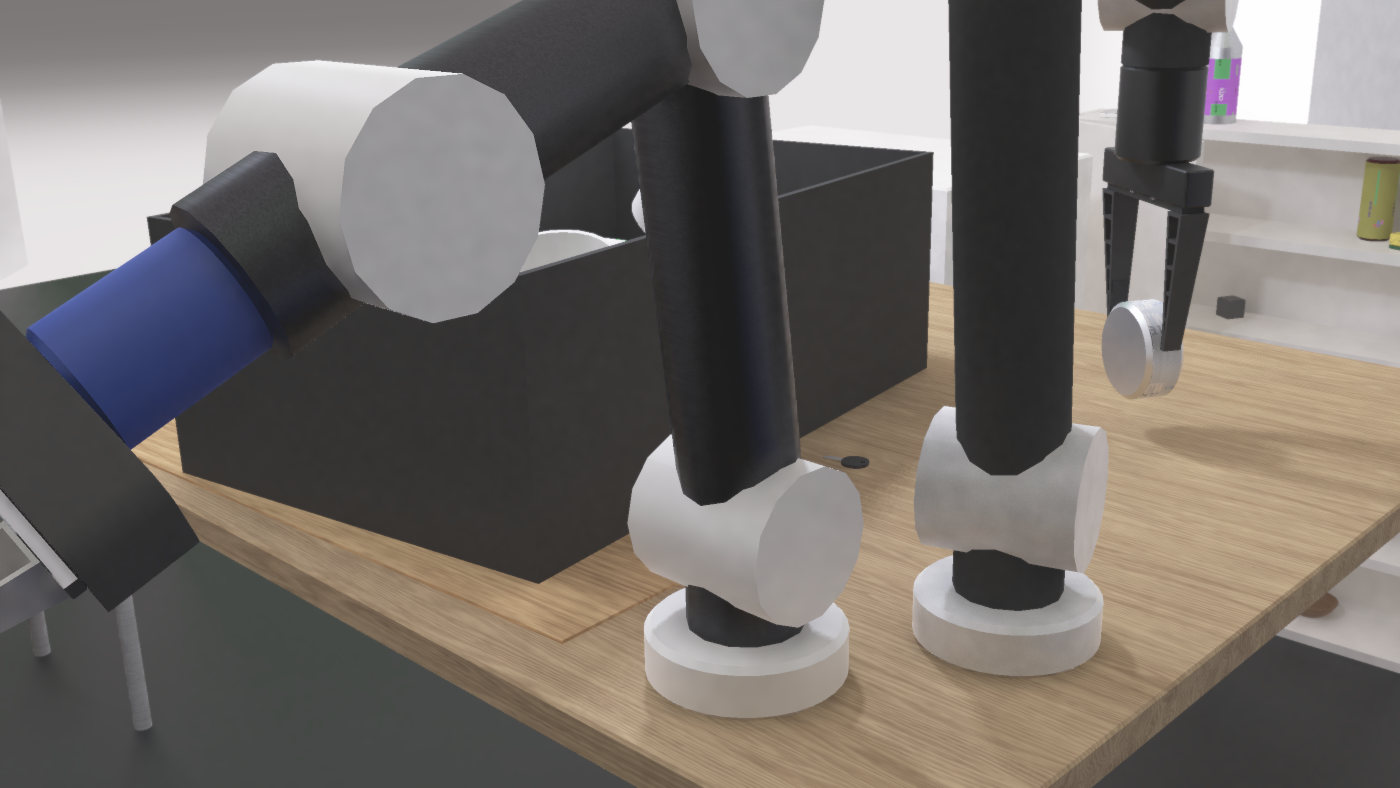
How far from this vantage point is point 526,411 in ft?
3.132

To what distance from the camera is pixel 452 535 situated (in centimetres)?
103.2

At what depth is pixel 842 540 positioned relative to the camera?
0.833 metres

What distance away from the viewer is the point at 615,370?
102.6cm

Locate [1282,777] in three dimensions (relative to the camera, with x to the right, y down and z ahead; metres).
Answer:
(0.873, 0.575, 2.139)

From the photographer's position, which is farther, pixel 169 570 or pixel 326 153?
pixel 169 570

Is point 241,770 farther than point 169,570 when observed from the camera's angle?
No

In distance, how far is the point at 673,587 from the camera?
0.990 meters

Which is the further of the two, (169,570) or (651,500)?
(169,570)

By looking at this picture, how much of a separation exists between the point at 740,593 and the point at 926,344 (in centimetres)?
70.1

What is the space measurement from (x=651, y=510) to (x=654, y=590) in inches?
6.28

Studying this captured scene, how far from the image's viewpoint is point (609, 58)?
632mm

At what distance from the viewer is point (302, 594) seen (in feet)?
3.412

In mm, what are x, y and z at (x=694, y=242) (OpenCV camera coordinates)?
(-3, -79, 741)

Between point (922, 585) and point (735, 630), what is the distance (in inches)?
5.65

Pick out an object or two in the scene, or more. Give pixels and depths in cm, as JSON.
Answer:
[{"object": "key", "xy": [850, 461], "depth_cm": 120.7}]

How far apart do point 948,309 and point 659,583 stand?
800 millimetres

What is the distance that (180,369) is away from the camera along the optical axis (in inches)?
20.44
